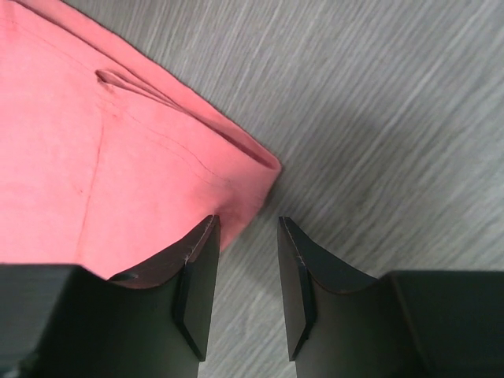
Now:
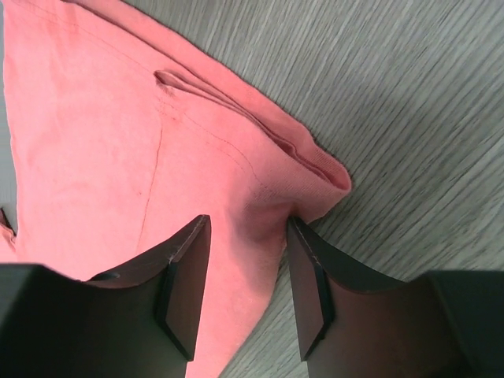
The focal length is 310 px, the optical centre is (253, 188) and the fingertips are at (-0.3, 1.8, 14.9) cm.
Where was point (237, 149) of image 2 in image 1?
[177, 142]
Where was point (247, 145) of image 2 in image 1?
[188, 138]
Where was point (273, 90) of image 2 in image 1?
[206, 91]
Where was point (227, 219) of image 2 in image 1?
[165, 210]
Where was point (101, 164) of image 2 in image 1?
[40, 164]
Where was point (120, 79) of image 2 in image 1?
[61, 78]
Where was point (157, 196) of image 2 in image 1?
[98, 193]
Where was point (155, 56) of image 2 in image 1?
[97, 56]
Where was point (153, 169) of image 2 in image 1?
[95, 166]
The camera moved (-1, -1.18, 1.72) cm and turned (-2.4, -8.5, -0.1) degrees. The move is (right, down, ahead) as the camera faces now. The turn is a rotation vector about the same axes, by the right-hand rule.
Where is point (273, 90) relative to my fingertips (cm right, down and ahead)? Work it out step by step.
In image 1: (206, 91)
Lens distortion: small
Without the rotation = (206, 91) rotated by (2.4, 8.5, 0.1) degrees = (252, 78)
Parallax in x = 252 - 273 = -21 px
Pixels from centre = 252 - 253 = -1 px
Depth = (focal length * move right - pixels from centre * move ahead) / parallax = (310 * (-1) - (-1) * 1.72) / (-21) = (-310 - (-1.72)) / (-21) = -308.28 / (-21) = 14.7 cm
Right of the camera = (x - centre x) * depth / focal length = (273 - 253) * 14.7 / 310 = 0.9 cm
Down from the camera = (y - centre y) * depth / focal length = (90 - 188) * 14.7 / 310 = -4.6 cm
Offset = (right, down, depth) - fingertips = (0.9, -4.6, 14.7) - (-0.3, 1.8, 14.9) = (1.2, -6.4, -0.2) cm
Between the fingers? no
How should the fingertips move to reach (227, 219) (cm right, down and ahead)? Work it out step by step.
In image 1: (165, 210)
Lens distortion: small
Without the rotation = (165, 210) rotated by (2.4, 8.5, 0.1) degrees = (213, 196)
Parallax in y = 196 - 219 = -23 px
Pixels from centre = 196 - 188 = 8 px
Depth = (focal length * move down - pixels from centre * move ahead) / parallax = (310 * (-1.18) - 8 * 1.72) / (-23) = (-365.8 - 13.76) / (-23) = -379.56 / (-23) = 16.5 cm
Right of the camera = (x - centre x) * depth / focal length = (227 - 253) * 16.5 / 310 = -1.4 cm
Down from the camera = (y - centre y) * depth / focal length = (219 - 188) * 16.5 / 310 = 1.6 cm
Offset = (right, down, depth) - fingertips = (-1.4, 1.6, 16.5) - (-0.3, 1.8, 14.9) = (-1.1, -0.2, 1.6) cm
Between the fingers? maybe
